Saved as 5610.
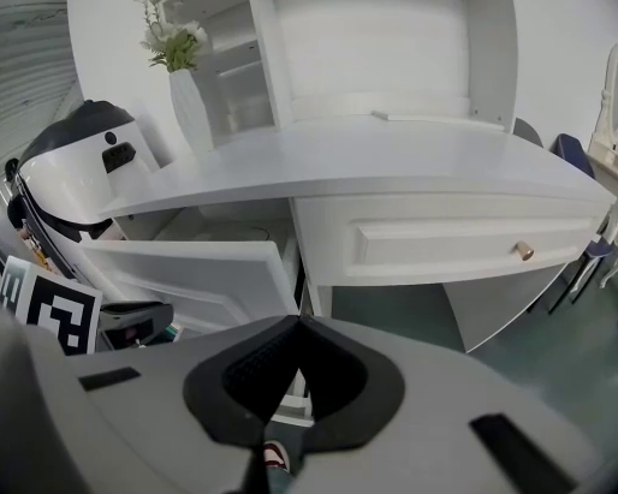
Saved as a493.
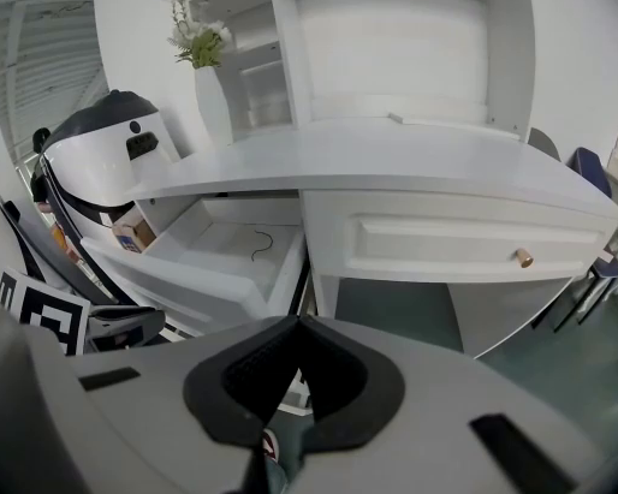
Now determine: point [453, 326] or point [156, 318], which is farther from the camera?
point [453, 326]
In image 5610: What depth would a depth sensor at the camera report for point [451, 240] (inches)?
7.0
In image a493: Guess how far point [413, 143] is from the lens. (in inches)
9.2
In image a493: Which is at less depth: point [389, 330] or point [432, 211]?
point [432, 211]
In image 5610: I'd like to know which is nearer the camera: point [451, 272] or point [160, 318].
point [160, 318]
